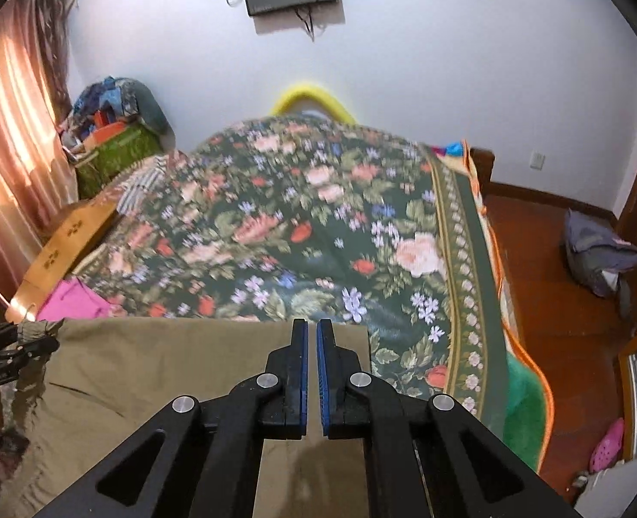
greater camera distance (point column 129, row 94, point column 412, row 179): Point column 129, row 94
viewer distance to point column 268, row 174: 17.7 in
depth reading for point column 469, row 260: 10.1 in
point column 396, row 105 depth: 43.5 in
measured depth of point column 407, row 93: 41.0 in
depth of point column 503, row 324: 8.5 in
